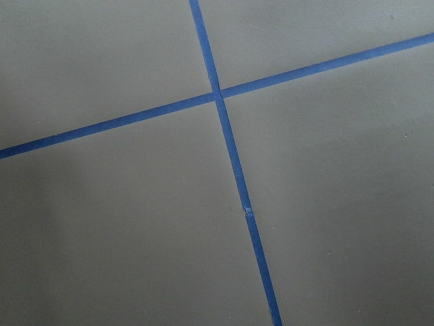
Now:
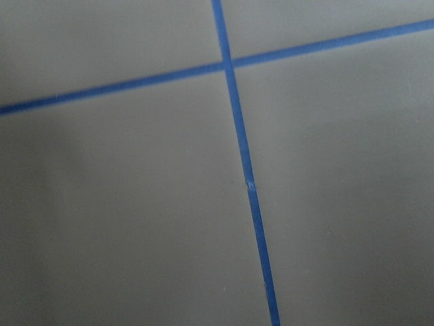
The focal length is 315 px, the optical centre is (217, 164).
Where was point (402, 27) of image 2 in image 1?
[383, 48]
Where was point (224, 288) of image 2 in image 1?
[229, 317]
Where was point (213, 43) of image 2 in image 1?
[202, 76]
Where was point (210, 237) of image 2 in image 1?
[211, 264]
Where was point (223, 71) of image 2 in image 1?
[213, 101]
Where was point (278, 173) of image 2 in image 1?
[274, 196]
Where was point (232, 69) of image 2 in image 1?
[222, 99]
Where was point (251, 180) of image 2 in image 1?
[248, 206]
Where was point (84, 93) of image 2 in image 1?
[82, 130]
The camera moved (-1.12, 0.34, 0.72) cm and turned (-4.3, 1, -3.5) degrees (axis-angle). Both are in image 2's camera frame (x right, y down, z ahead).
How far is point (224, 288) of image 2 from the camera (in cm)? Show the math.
In image 1: (229, 317)
Lens distortion: small
Corrected for the turn = (229, 317) rotated by (4.3, -1, 3.5) degrees = (215, 289)
Shift in x = 215 - 224 = -9 px, too small to triangulate
Depth by eye ~ 36.3 cm
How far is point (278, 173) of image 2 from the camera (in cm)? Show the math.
In image 1: (274, 196)
Lens distortion: small
Corrected for the turn = (274, 196) rotated by (4.3, -1, 3.5) degrees = (267, 175)
Shift in x = 267 - 278 = -11 px
Pixels from centre = 267 - 217 = 50 px
Depth = (focal length * move right - pixels from centre * move ahead) / shift = (315 * (-1.12) - 50 * 0.72) / (-11) = (-352.8 - 36) / (-11) = -388.8 / (-11) = 35.3 cm
